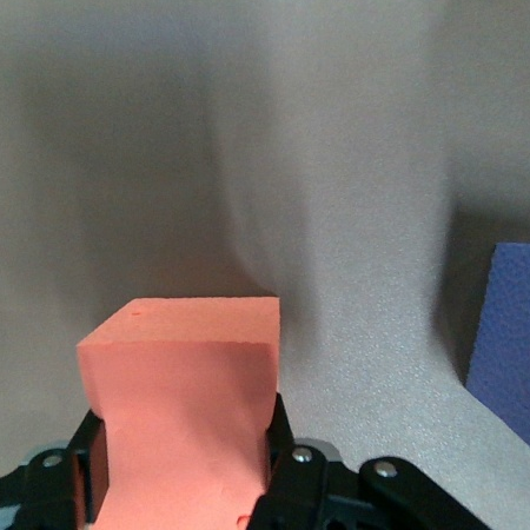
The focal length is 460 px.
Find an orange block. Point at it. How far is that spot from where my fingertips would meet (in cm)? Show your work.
Where the fingertips would meet: pixel (189, 415), depth ≈ 16.4 cm
Orange block: pixel (178, 371), depth ≈ 13.0 cm
Forward = object depth - fingertip depth = 13.0 - 16.4 = -3.4 cm
Right of the fingertips ≈ -0.1 cm
Down from the fingertips ≈ -2.5 cm
Straight-line distance = √(forward² + right² + down²) = √((-3.4)² + (-0.1)² + (-2.5)²) = 4.2 cm
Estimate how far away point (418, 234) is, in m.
0.178
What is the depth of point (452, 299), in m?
0.177
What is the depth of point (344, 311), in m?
0.183
